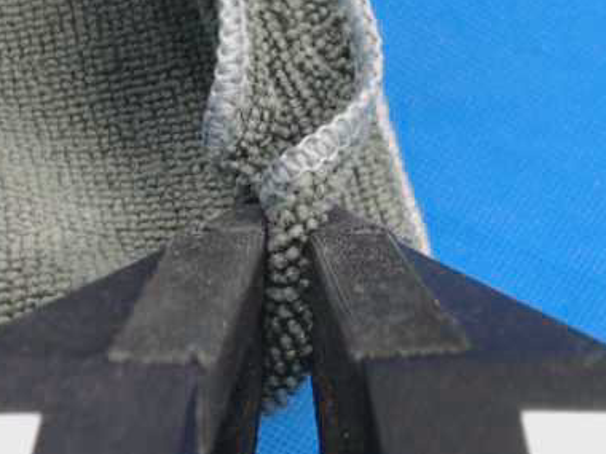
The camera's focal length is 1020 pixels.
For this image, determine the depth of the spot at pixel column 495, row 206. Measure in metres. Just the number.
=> 0.176
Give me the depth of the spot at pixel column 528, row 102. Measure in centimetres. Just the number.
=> 17.8
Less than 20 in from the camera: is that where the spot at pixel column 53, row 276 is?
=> yes
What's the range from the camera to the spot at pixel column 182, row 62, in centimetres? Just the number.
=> 17.3
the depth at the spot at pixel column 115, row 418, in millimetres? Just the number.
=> 74
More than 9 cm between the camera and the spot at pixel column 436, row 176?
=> yes
